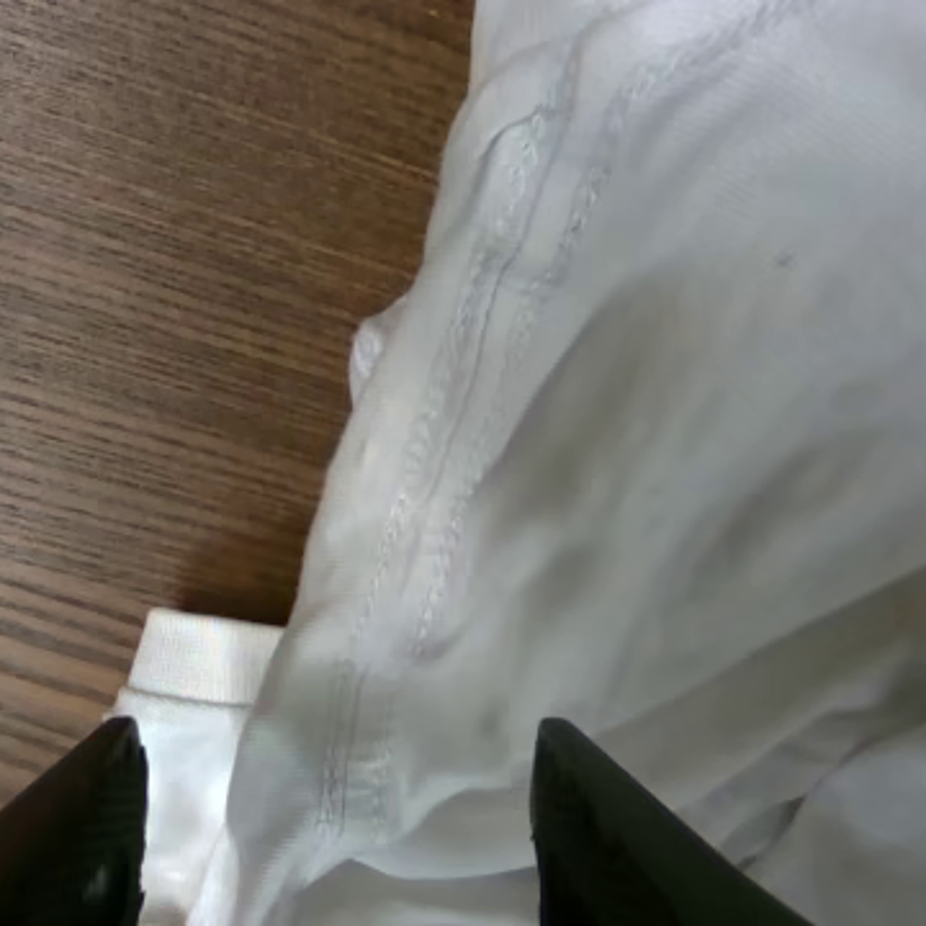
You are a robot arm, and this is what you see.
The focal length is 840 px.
1. Is the fabric seen at (742, 523) left or right of the robot hand?
Right.
2. How far ahead, along the approach direction, is the fabric seen at (742, 523) from the gripper fingers? Roughly is fine. Don't use digits.
Two inches.
